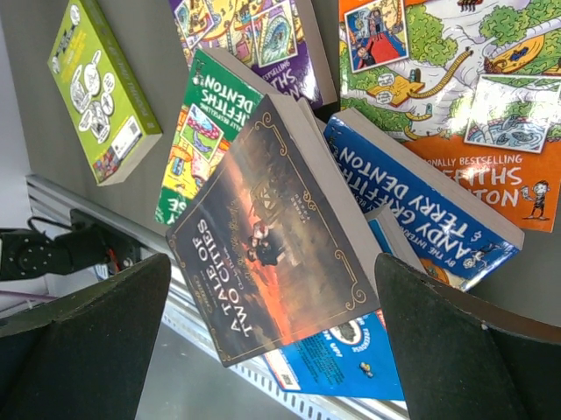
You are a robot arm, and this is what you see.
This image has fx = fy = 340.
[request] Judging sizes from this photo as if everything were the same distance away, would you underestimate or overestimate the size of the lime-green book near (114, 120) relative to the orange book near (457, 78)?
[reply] underestimate
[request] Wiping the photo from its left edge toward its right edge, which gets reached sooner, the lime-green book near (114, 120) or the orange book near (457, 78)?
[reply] the lime-green book
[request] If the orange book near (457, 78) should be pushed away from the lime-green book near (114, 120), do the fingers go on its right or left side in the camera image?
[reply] left
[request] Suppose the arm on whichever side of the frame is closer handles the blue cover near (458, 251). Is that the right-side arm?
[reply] yes
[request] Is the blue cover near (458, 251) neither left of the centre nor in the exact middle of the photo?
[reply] yes
